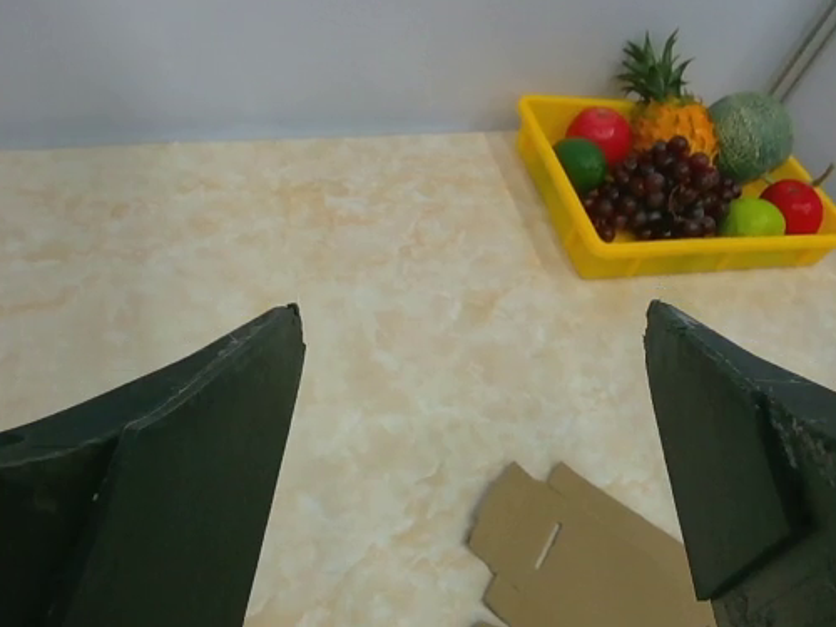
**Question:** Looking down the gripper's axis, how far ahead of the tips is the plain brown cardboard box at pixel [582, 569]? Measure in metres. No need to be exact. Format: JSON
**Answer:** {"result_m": 0.04}

